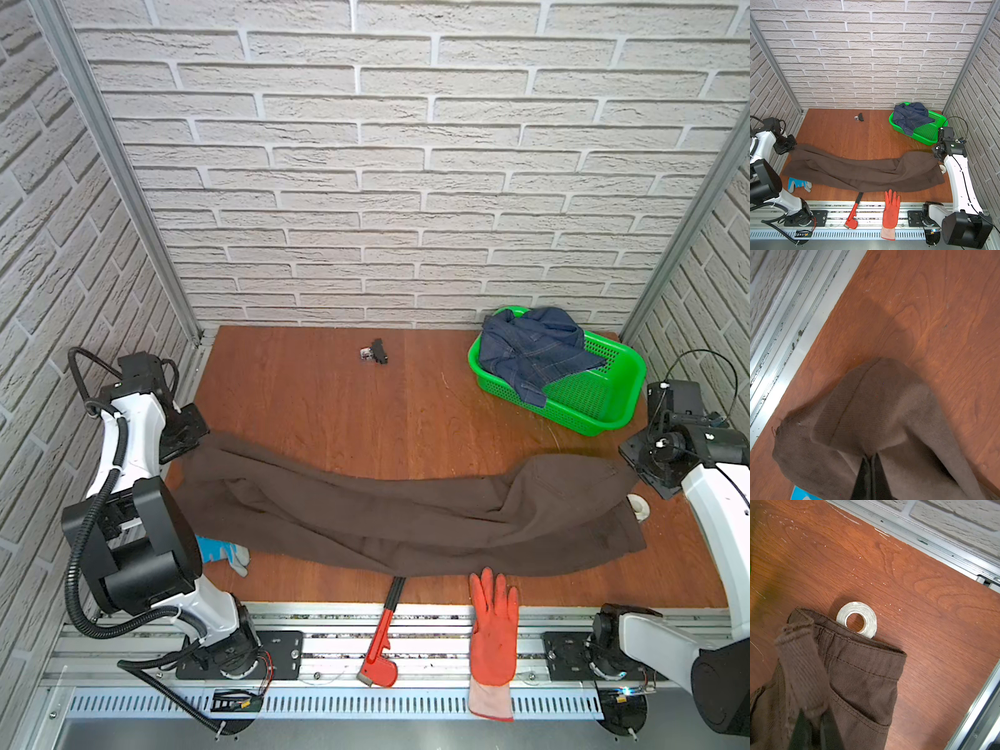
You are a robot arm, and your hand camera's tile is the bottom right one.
Pixel (991, 720): how much farther than pixel (798, 549)? (Unit: mm) Digits only.
48
Pixel (915, 659): how much farther than pixel (839, 744)? (Unit: mm) Digits only.
220
Where along the depth axis is pixel (963, 527), counting from the camera? (Unit: mm) Digits only.
296
Estimate the distance that separates pixel (915, 659) and pixel (951, 688). (Unit: mm) Digits only.
57
is the camera less than 100 millimetres away from pixel (951, 724)
No
